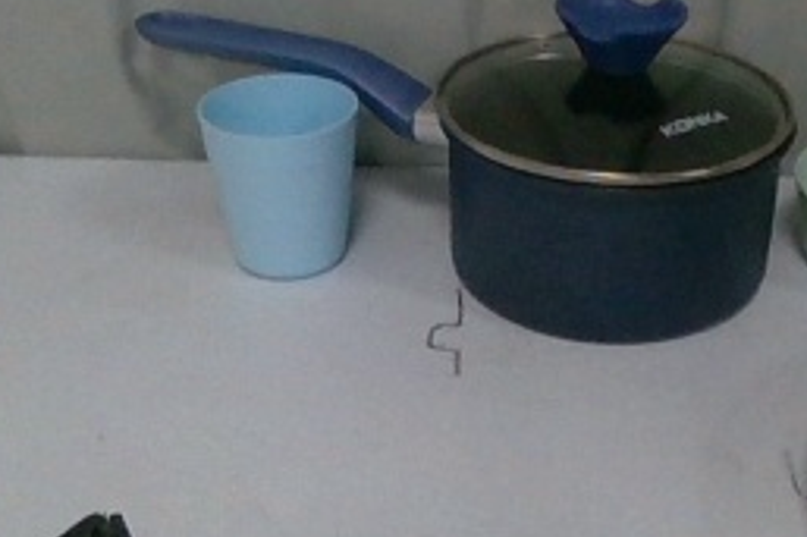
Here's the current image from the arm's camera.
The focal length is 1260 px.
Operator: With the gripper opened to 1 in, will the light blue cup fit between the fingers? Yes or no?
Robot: no
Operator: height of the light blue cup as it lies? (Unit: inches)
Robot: 3.2
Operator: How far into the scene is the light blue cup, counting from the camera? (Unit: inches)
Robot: 22.3
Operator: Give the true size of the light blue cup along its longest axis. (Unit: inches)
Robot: 4.0
